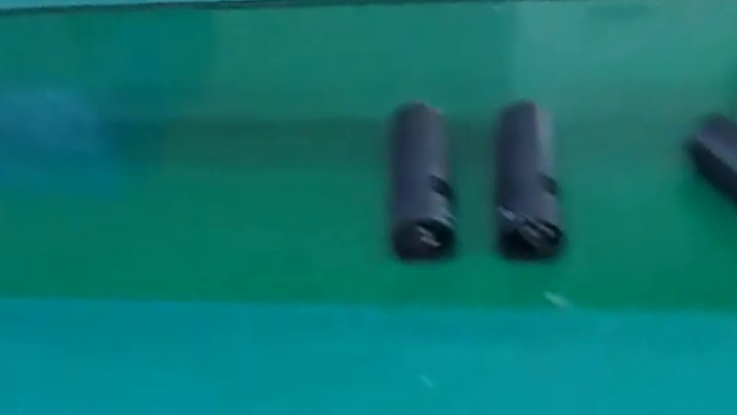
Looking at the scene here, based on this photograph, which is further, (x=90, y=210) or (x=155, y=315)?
(x=90, y=210)

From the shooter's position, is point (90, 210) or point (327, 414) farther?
point (90, 210)

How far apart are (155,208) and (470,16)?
1.991ft

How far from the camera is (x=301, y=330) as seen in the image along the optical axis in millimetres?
649

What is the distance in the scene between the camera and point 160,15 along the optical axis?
1.055 m

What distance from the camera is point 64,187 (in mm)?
1386

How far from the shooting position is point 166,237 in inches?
49.90

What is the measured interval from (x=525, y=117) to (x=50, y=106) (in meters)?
0.849

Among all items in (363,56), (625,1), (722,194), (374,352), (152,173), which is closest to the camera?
(374,352)

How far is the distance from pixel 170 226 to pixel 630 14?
761mm

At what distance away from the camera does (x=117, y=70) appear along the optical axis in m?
1.147

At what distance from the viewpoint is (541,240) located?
656mm

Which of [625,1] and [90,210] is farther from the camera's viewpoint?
[90,210]

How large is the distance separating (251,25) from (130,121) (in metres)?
0.283

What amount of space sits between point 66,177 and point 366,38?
0.624 meters

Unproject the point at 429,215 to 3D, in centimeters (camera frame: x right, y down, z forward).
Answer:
(5.1, 0.7, 64.4)

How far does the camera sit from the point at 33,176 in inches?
54.77

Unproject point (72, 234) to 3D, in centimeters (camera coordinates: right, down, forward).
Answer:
(-54.0, 4.8, 141.5)

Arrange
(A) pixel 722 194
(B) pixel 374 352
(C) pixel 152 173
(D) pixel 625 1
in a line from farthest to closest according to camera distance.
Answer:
(C) pixel 152 173
(D) pixel 625 1
(A) pixel 722 194
(B) pixel 374 352

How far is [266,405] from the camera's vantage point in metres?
0.664

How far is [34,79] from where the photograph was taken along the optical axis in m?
1.219

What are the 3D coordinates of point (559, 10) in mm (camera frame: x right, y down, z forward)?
(250, -258, 1015)

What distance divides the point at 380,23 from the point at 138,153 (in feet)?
1.562
